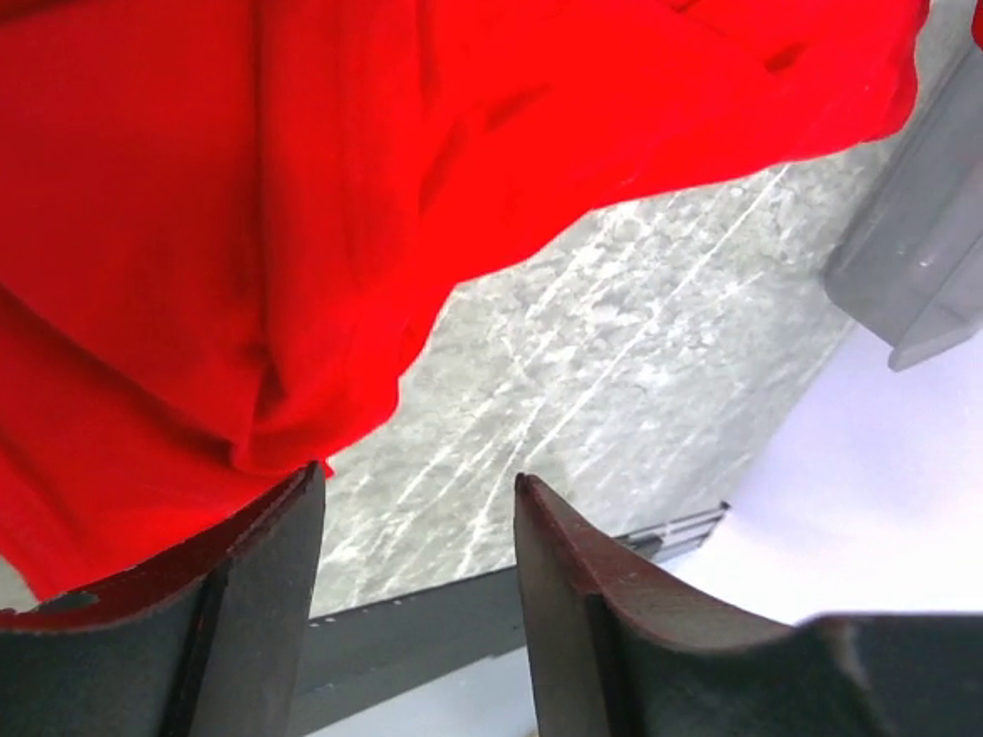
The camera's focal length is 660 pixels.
Question: Please find the distance between the red cloth located at (x=202, y=217) and the gripper's fingertips.
Answer: approximately 89 millimetres

